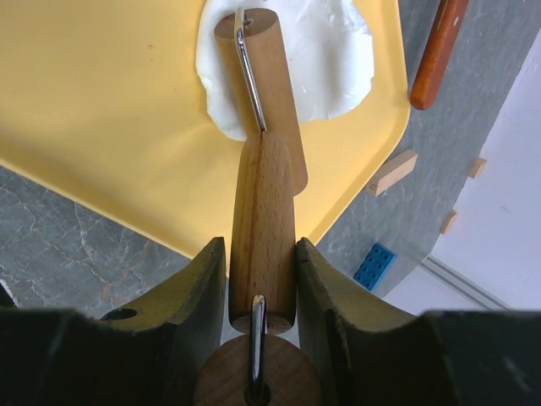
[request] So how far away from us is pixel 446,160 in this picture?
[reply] 554 millimetres
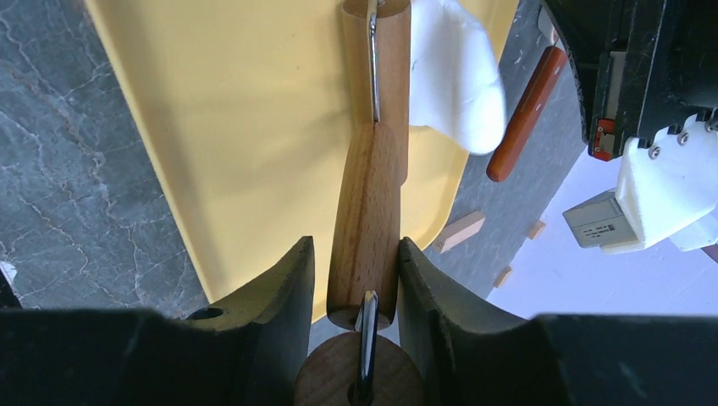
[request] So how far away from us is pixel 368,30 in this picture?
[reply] 152 millimetres
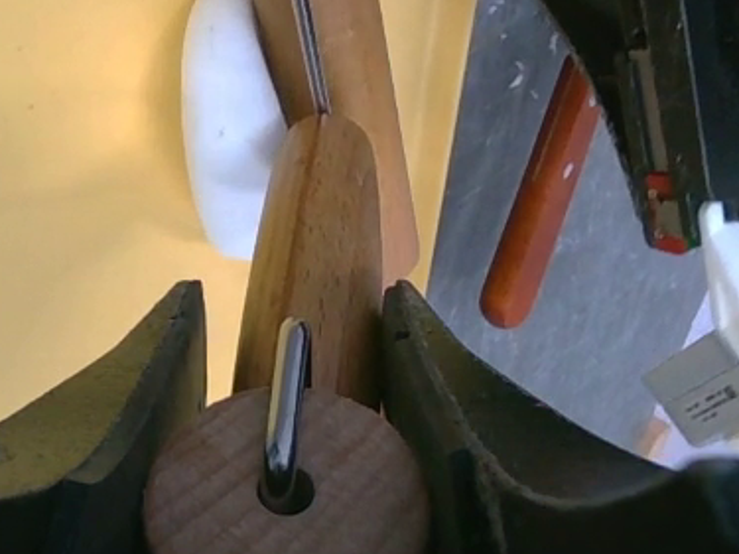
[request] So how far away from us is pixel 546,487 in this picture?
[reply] 68 millimetres
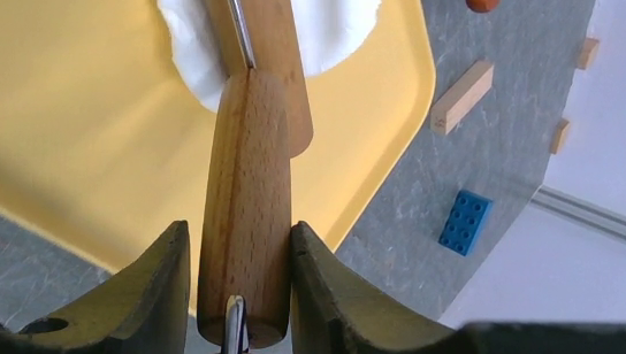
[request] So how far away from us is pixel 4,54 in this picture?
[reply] 143 millimetres
